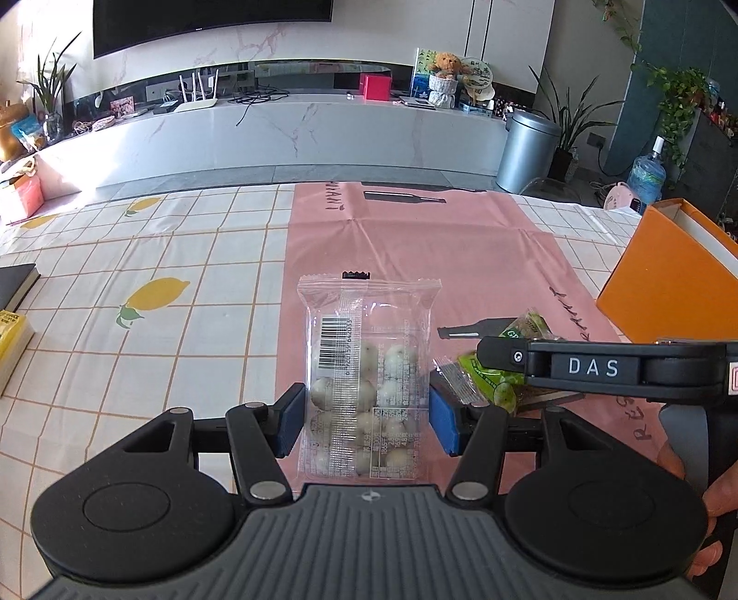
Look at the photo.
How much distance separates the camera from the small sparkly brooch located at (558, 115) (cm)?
I can't spot any small sparkly brooch.
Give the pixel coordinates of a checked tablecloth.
(138, 258)
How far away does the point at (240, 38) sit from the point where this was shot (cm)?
~115.0 cm
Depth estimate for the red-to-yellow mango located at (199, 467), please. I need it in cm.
I can't answer that: there isn't a red-to-yellow mango in the photo.
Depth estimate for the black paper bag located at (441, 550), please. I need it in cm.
The camera can't see the black paper bag from here.
